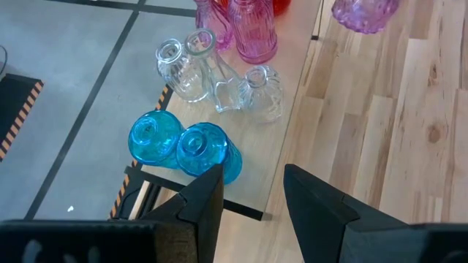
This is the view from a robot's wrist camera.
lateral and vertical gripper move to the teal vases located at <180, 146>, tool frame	left: 69mm; down: 43mm
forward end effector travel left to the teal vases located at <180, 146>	135mm
